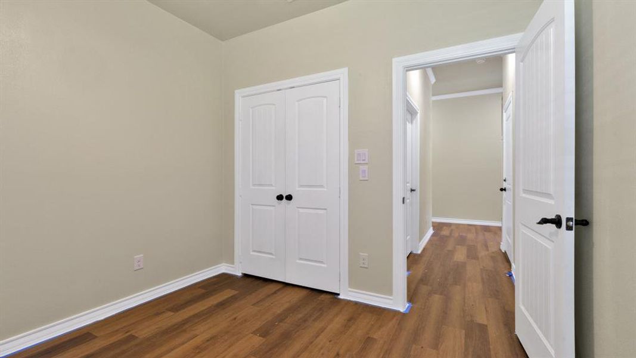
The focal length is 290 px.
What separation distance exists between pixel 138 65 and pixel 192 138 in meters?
0.83

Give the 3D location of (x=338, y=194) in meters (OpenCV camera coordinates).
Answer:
(0.19, 0.15, 2.80)

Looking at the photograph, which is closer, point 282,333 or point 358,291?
point 282,333

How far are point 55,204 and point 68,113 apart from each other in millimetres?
690

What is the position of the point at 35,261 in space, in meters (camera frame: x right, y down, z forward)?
(-1.98, 0.58, 2.04)

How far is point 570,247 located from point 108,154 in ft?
10.3

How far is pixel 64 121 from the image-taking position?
7.18ft

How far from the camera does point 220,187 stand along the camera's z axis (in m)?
3.50

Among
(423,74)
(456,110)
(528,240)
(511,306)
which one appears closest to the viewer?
(528,240)

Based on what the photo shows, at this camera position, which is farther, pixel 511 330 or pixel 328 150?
pixel 328 150

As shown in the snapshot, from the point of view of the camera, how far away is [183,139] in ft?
10.1

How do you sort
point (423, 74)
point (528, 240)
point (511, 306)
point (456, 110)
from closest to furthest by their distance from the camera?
point (528, 240) → point (511, 306) → point (423, 74) → point (456, 110)

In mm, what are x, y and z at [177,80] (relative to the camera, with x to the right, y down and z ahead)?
(-1443, -1016, 3004)

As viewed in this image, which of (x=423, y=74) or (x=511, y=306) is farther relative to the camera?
(x=423, y=74)

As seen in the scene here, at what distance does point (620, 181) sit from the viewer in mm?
1172

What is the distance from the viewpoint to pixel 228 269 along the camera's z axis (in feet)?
11.4

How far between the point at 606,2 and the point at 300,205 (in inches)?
98.2

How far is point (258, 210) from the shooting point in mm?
3293

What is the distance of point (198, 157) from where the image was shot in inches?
128

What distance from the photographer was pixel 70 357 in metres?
1.85

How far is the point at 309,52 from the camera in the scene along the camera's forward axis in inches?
116

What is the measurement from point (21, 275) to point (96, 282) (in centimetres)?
47

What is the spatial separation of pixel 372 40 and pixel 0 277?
3.24 m
